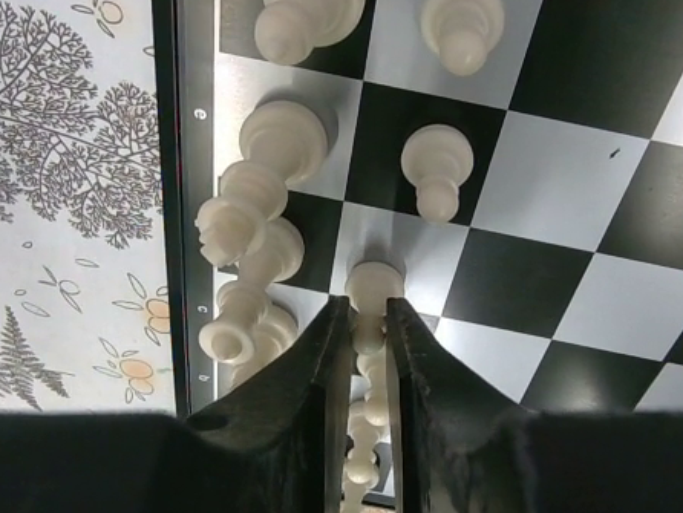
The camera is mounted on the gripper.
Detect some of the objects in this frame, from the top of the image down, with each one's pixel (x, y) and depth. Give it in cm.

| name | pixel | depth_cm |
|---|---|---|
| white chess piece | [282, 144] | 12.7 |
| white chess piece | [437, 158] | 12.8 |
| white chess piece | [369, 285] | 15.6 |
| white chess piece | [242, 302] | 13.1 |

